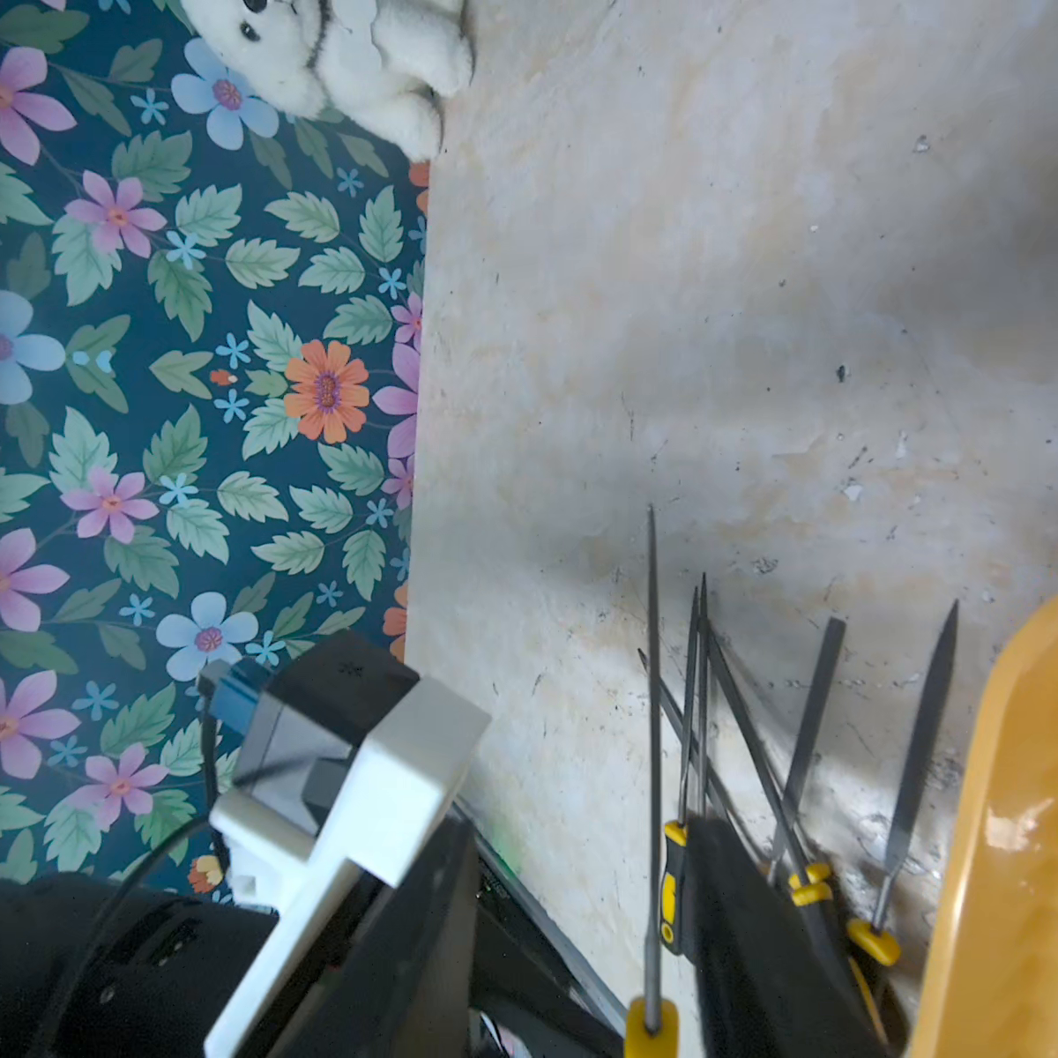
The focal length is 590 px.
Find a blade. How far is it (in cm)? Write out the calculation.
Location: (940, 670)
Opposite edges: (892, 875), (955, 603)
Apparent size = √((955 - 892)² + (875 - 603)²) = 279 px
True size ≈ 10.0 cm
Distance from the camera = focal length · true size / apparent size = 590 · 10.0 / 279 = 21.1 cm
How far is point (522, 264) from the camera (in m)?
0.452
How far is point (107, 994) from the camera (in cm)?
14.6
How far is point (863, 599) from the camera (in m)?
0.237
